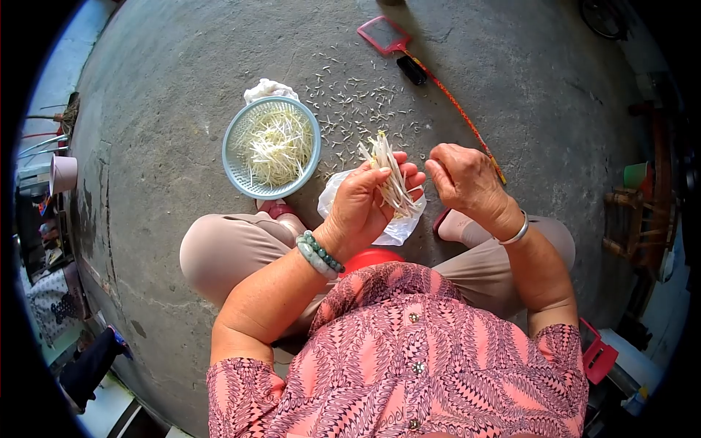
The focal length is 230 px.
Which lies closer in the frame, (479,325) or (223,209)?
(479,325)

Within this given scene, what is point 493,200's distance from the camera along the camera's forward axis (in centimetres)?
23.0

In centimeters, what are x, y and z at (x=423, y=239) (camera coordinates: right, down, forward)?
(21.6, 8.4, 71.5)

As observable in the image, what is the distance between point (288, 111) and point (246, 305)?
1.785 ft

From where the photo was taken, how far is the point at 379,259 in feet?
2.293

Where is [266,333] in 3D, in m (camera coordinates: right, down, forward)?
(-0.113, 0.147, 0.232)

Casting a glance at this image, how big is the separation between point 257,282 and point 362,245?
13.9 centimetres

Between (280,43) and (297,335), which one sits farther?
(280,43)

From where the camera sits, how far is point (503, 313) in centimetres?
34.1

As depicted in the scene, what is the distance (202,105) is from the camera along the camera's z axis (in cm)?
64.6

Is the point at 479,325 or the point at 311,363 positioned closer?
the point at 311,363

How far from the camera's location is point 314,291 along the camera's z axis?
0.261 meters

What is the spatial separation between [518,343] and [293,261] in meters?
0.300

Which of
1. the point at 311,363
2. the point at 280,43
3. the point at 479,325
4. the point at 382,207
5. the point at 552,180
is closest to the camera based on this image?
the point at 311,363

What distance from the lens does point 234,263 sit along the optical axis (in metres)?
0.256

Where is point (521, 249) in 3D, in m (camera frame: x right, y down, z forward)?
(0.210, 0.045, 0.228)

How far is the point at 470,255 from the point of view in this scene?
396mm

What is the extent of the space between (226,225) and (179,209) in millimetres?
707

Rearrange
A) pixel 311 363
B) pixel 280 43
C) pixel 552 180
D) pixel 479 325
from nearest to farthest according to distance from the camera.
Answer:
pixel 311 363 → pixel 479 325 → pixel 280 43 → pixel 552 180

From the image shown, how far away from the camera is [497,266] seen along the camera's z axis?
1.097 ft

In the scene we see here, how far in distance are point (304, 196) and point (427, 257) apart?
1.485 feet

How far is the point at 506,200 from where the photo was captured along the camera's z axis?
237 millimetres

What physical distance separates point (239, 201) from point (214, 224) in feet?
1.568
